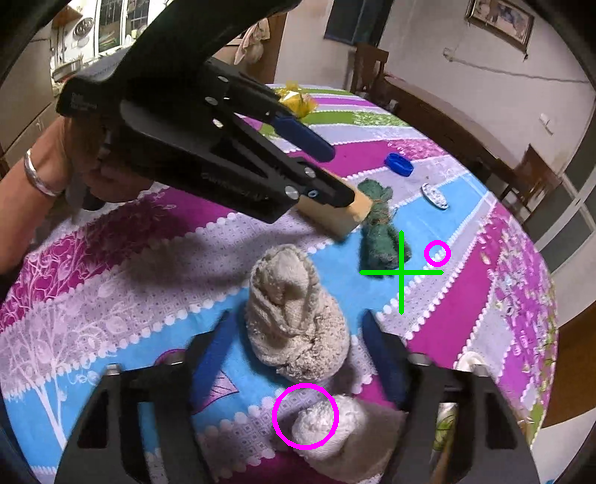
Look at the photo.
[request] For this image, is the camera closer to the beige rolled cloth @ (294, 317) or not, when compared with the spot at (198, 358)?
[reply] Nope.
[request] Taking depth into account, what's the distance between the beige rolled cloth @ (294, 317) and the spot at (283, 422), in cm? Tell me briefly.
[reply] approx 6.1 cm
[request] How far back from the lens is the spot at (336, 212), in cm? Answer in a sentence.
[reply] Its depth is about 16.6 cm.
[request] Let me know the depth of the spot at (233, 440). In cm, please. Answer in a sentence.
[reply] I'd say 8.5 cm.
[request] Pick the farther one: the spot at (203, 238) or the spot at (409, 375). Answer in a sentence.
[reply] The spot at (203, 238) is farther.
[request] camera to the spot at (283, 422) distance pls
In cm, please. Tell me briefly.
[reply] About 9.6 cm from the camera.
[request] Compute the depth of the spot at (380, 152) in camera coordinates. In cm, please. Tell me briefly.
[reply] Maybe 29.5 cm.
